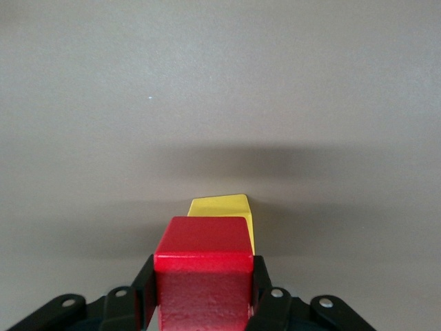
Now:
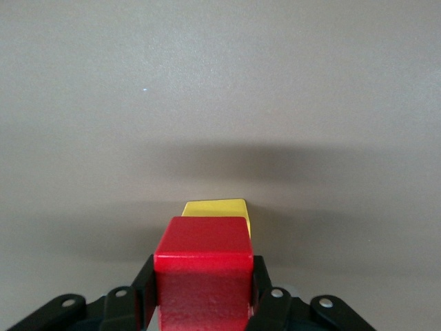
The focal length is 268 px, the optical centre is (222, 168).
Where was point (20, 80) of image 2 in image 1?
[36, 94]
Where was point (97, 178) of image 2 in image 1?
[109, 181]
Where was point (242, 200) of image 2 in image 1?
[244, 195]
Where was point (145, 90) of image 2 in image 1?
[150, 98]
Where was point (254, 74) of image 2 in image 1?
[249, 79]
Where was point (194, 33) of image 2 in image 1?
[193, 44]
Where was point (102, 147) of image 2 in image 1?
[112, 152]
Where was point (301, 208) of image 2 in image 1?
[299, 201]
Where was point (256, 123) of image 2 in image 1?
[253, 124]
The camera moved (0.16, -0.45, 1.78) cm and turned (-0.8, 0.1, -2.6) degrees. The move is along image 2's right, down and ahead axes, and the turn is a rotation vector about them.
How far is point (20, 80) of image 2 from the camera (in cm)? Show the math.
Match in image 1: (36, 94)
Lens distortion: small
Without the rotation = (36, 94) rotated by (0.8, -0.1, 2.6) degrees = (38, 81)
Shift in x = 38 - 20 = 18 px
Pixels from centre = 38 - 222 = -184 px
Depth = (focal length * move right - pixels from centre * move ahead) / shift = (268 * 0.16 - (-184) * 1.78) / 18 = (42.88 - (-327.52)) / 18 = 370.4 / 18 = 20.6 cm
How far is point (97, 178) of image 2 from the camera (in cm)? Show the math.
Match in image 1: (109, 181)
Lens distortion: small
Without the rotation = (109, 181) rotated by (0.8, -0.1, 2.6) degrees = (108, 172)
Shift in x = 108 - 97 = 11 px
Pixels from centre = 108 - 222 = -114 px
Depth = (focal length * move right - pixels from centre * move ahead) / shift = (268 * 0.16 - (-114) * 1.78) / 11 = (42.88 - (-202.92)) / 11 = 245.8 / 11 = 22.3 cm
